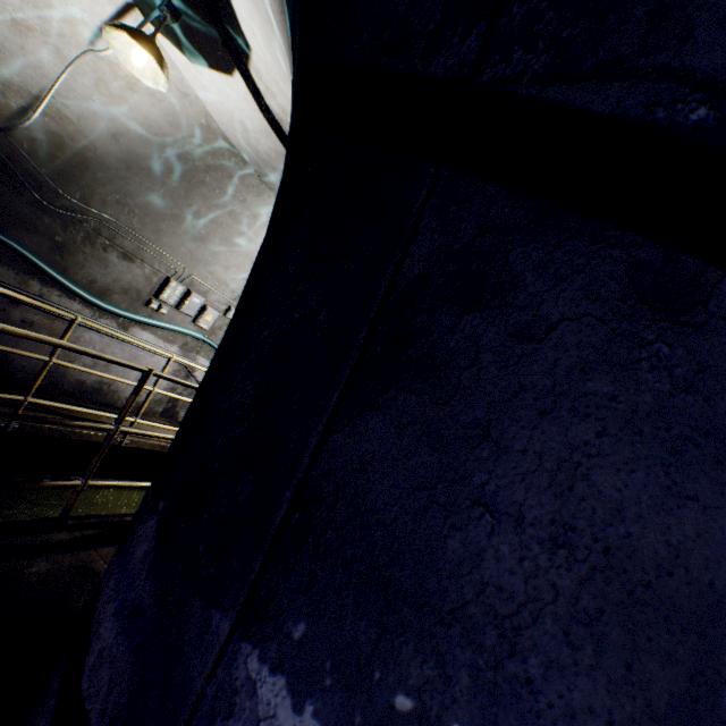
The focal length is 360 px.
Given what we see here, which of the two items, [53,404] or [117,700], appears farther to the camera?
[53,404]

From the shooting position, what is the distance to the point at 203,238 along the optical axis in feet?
18.7

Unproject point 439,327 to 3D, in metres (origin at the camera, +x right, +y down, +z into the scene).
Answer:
(0.12, -0.05, 0.55)

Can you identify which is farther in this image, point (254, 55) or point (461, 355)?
point (254, 55)

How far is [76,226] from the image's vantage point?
4664 millimetres

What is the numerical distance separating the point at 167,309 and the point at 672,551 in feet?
21.8

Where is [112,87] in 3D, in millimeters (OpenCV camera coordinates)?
(-2549, -2803, 3699)

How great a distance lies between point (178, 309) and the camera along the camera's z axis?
608 centimetres

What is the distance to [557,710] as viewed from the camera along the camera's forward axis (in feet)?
1.44

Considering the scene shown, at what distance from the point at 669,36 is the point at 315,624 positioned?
92 cm

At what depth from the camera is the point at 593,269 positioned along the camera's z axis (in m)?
0.48

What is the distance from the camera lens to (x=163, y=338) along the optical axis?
6199 mm

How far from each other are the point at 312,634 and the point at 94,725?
1.60 feet

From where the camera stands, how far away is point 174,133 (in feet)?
13.9

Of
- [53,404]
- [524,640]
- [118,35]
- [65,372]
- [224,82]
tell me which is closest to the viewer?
[524,640]

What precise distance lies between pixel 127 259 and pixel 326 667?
6.16m

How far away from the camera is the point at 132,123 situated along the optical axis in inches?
160

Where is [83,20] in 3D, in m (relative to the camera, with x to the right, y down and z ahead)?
(-2.43, -2.97, 3.15)

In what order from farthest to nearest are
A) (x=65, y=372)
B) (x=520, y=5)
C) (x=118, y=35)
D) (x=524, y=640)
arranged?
(x=65, y=372) → (x=118, y=35) → (x=520, y=5) → (x=524, y=640)

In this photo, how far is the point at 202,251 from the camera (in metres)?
5.86

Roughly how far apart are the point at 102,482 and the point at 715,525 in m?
3.57

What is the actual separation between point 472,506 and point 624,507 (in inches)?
7.4

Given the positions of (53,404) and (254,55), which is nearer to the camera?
(254,55)
